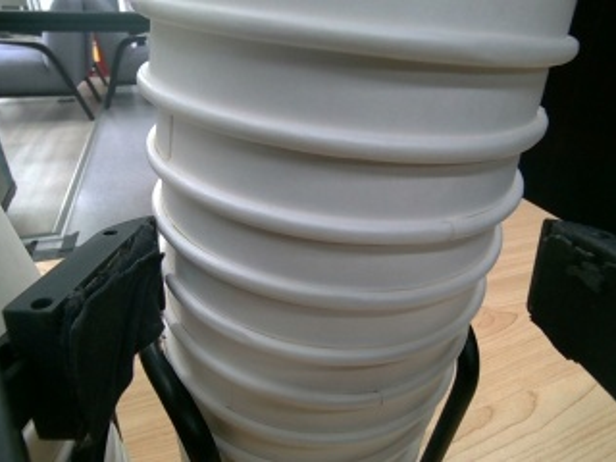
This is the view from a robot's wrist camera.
**How far from the camera would you say the point at (255,255) is? Answer in a sentence.**
The camera is separated from the point at (255,255) by 6 centimetres.

**From the camera's point of view, is the point at (495,216) more than 10 centimetres away? Yes or no?**
no

**Taking 3 centimetres as the threshold, is the point at (104,372) beyond it from the camera? Yes or no?**
yes

**At what distance from the camera does the point at (459,291) appear? Answer in a sentence.**
The distance between the lens and the point at (459,291) is 7 centimetres.

**Depth estimate for the point at (220,305), please. Tell me briefly.**
The scene depth at the point at (220,305) is 7 centimetres.

**Please determine whether the point at (441,278) is closer to the camera than the point at (131,178). Yes or no?**
yes

**Between the point at (131,178) and the point at (255,255), what's the distance? Answer in a sentence.**
The distance from the point at (131,178) to the point at (255,255) is 225 centimetres.

